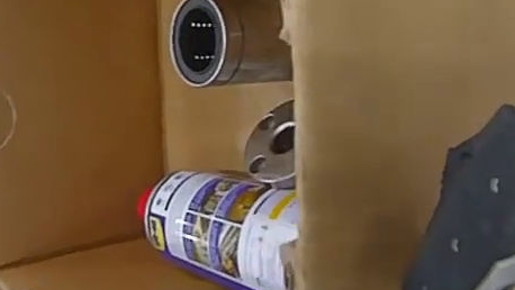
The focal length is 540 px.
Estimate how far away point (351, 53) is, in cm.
11.9
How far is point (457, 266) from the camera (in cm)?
8.1
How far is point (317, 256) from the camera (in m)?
0.122
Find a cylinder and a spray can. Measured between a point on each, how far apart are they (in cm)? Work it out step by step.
Cylinder: pixel (202, 27), depth: about 29.4 cm
Spray can: pixel (227, 228), depth: about 28.7 cm
Difference in the image plane: about 10.9 cm
Depth difference = 29.4 - 28.7 = 0.7 cm
Straight-line distance = sqrt(difference in the image plane^2 + depth difference^2) = sqrt(10.9^2 + 0.7^2) = 10.9 cm
